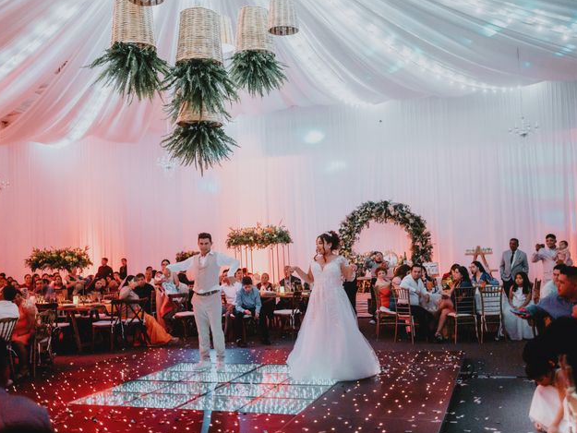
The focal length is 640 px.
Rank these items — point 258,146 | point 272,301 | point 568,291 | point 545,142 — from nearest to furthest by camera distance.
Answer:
point 568,291
point 272,301
point 545,142
point 258,146

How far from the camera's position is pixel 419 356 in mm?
7546

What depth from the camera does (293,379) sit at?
629 centimetres

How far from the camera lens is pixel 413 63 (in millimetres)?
11201

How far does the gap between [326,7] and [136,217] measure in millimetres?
9639

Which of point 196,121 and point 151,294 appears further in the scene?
point 151,294

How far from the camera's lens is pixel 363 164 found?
1569cm

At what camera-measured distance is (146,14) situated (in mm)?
4702

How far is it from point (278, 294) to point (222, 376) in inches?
162

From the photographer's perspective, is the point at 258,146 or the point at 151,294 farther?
the point at 258,146

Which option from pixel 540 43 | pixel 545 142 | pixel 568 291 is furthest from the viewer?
pixel 545 142

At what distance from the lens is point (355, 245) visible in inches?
606

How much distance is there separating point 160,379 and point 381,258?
709 cm

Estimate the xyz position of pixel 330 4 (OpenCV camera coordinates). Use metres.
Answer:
(0.56, -2.82, 8.47)

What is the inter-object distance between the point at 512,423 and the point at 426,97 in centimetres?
1135

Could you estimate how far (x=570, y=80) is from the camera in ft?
45.1

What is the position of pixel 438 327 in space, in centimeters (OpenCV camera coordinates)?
(220, 162, 934)

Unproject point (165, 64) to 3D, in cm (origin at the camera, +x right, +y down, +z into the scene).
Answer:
(-94, -117, 489)

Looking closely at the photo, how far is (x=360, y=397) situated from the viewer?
18.0 feet

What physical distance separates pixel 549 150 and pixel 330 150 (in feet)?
16.7

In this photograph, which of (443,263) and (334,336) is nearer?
(334,336)

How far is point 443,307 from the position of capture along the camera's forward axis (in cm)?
952

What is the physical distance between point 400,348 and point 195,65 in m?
5.41
